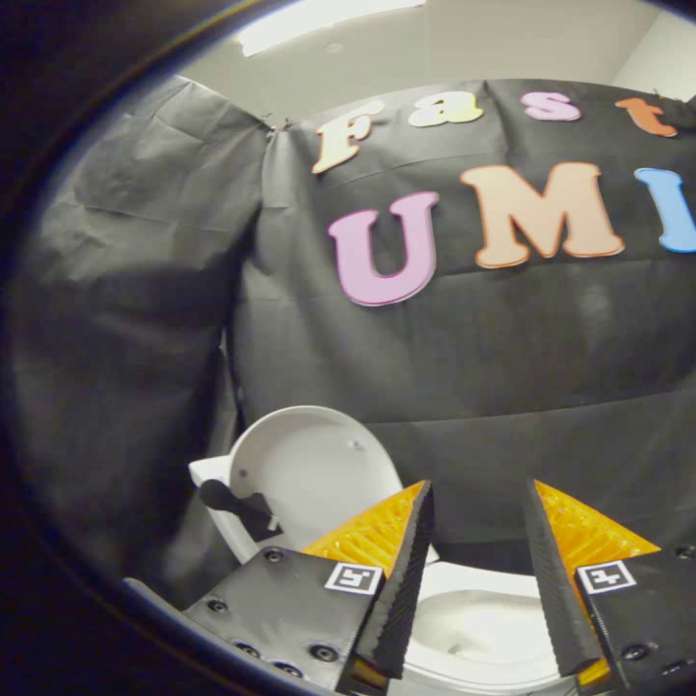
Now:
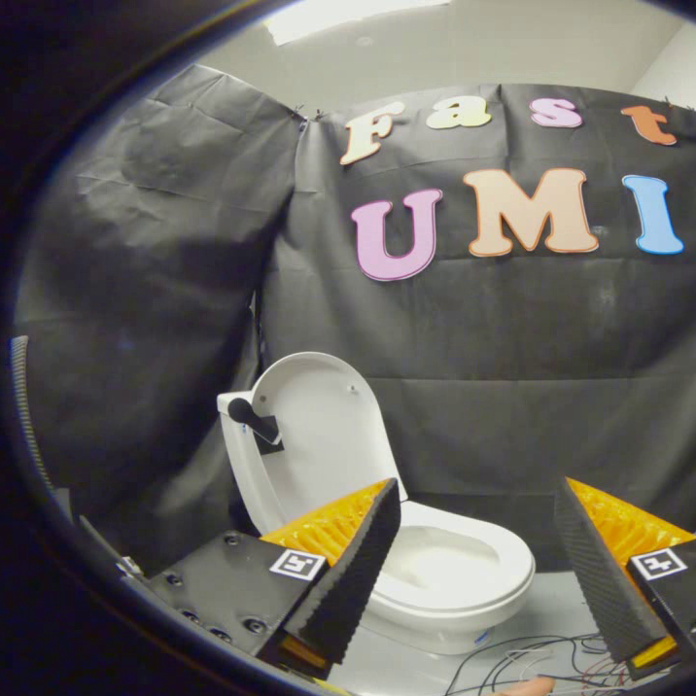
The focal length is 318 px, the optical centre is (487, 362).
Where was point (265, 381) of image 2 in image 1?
[244, 450]
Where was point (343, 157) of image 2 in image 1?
[316, 165]
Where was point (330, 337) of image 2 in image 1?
[318, 379]
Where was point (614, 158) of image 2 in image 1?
[621, 151]
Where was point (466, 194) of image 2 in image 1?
[465, 196]
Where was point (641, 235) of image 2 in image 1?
[664, 233]
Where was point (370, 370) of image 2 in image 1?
[369, 414]
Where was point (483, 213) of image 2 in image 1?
[489, 216]
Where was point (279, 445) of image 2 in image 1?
[276, 529]
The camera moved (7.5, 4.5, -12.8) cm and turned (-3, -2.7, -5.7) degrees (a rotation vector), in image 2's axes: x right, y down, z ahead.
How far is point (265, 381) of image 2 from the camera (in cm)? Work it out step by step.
Match in image 1: (244, 450)
Lens distortion: too large to triangulate
Depth ≈ 46.1 cm
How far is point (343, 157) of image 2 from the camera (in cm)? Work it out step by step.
Match in image 1: (316, 165)
Lens distortion: too large to triangulate
Depth ≈ 77.9 cm
